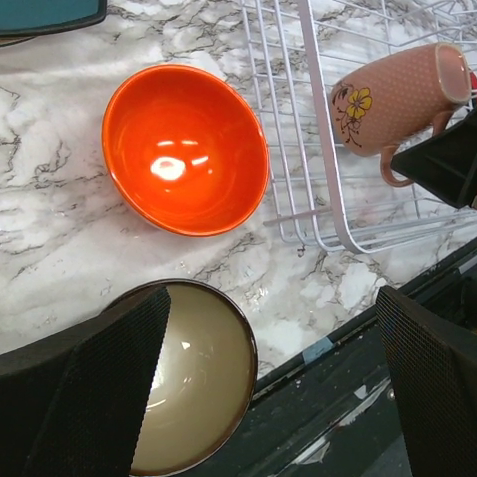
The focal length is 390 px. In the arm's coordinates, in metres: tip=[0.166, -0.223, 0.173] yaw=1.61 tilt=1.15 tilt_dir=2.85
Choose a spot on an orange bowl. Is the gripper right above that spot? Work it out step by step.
Orange bowl: at (184, 144)
Going straight down, the gripper lands at: (147, 301)
Gap right in the picture: about 0.010 m
Gap up in the picture: about 0.111 m
Picture right, in the arm's axes = (cos(yaw), sin(yaw)) = (cos(1.61), sin(1.61)) = (-0.039, 0.999)
Picture up, in the arm's axes = (-sin(yaw), cos(yaw)) = (-0.999, -0.039)
Move = gap right * picture right + gap up * picture up = 0.010 * (-0.039, 0.999) + 0.111 * (-0.999, -0.039) = (-0.111, 0.006) m
Target = tip + move = (0.166, -0.223) + (-0.111, 0.006) = (0.055, -0.217) m
Length of the move = sqrt((-0.111)^2 + 0.006^2) = 0.111 m
Lined up (within 0.02 m)? 0.111 >= 0.02, so no
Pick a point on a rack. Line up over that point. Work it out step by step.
Rack: at (333, 202)
Going straight down, the gripper lands at: (147, 301)
Gap right in the picture: about 0.077 m
Gap up in the picture: about 0.060 m
Picture right, in the arm's axes = (cos(yaw), sin(yaw)) = (cos(1.61), sin(1.61)) = (-0.039, 0.999)
Picture up, in the arm's axes = (-sin(yaw), cos(yaw)) = (-0.999, -0.039)
Move = gap right * picture right + gap up * picture up = 0.077 * (-0.039, 0.999) + 0.060 * (-0.999, -0.039) = (-0.063, 0.075) m
Target = tip + move = (0.166, -0.223) + (-0.063, 0.075) = (0.103, -0.148) m
Length of the move = sqrt((-0.063)^2 + 0.075^2) = 0.098 m
Lined up already (within 0.02 m)? 0.098 >= 0.02, so no
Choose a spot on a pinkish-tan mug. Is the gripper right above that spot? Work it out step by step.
Pinkish-tan mug: at (411, 90)
Going straight down, the gripper lands at: (147, 301)
Gap right in the picture: about 0.163 m
Gap up in the picture: about 0.165 m
Picture right, in the arm's axes = (cos(yaw), sin(yaw)) = (cos(1.61), sin(1.61)) = (-0.039, 0.999)
Picture up, in the arm's axes = (-sin(yaw), cos(yaw)) = (-0.999, -0.039)
Move = gap right * picture right + gap up * picture up = 0.163 * (-0.039, 0.999) + 0.165 * (-0.999, -0.039) = (-0.171, 0.156) m
Target = tip + move = (0.166, -0.223) + (-0.171, 0.156) = (-0.005, -0.067) m
Length of the move = sqrt((-0.171)^2 + 0.156^2) = 0.231 m
Lined up (within 0.02 m)? 0.231 >= 0.02, so no
